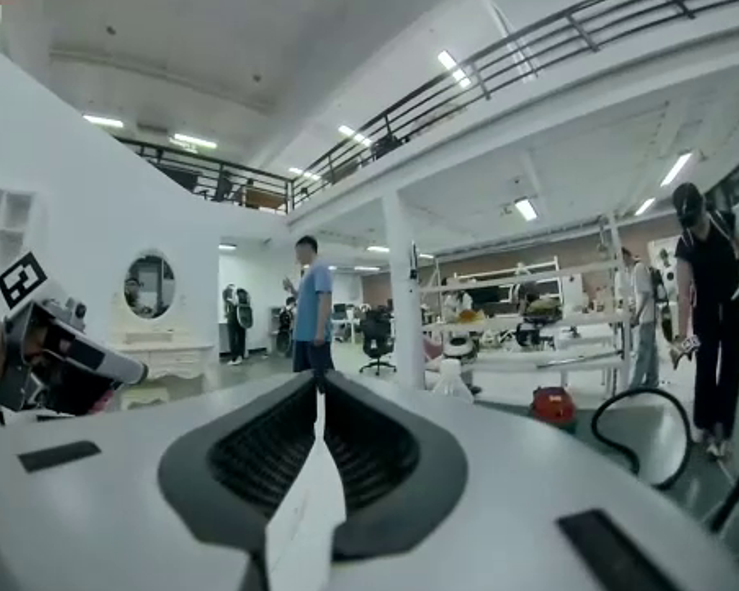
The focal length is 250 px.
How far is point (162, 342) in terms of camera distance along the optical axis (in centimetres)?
161.8

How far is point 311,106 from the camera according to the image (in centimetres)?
395.1

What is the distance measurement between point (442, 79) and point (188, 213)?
332.9 cm

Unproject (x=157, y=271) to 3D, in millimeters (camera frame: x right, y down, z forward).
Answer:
(-1834, -146, 1680)

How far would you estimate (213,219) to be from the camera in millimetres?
2095

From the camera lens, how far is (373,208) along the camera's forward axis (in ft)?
11.541

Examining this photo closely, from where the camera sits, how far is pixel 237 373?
11.569 ft

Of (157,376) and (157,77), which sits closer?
(157,376)

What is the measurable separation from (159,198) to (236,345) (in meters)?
2.979

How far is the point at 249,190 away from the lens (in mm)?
4110

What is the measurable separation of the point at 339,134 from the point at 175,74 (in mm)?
4315

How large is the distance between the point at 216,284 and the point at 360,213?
2.409 m

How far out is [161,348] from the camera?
4.633ft

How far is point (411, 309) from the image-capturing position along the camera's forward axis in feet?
8.977

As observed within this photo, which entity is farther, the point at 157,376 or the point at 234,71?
the point at 234,71

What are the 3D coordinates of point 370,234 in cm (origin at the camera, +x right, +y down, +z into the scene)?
(3.8, -134.4, 538.4)

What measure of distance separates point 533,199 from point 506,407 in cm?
327.4

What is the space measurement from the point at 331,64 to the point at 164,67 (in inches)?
141.80

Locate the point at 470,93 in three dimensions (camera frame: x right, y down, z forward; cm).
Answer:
(130.5, -229.4, 231.5)

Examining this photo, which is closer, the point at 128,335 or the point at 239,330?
the point at 128,335

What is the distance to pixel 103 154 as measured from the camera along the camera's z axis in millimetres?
1188
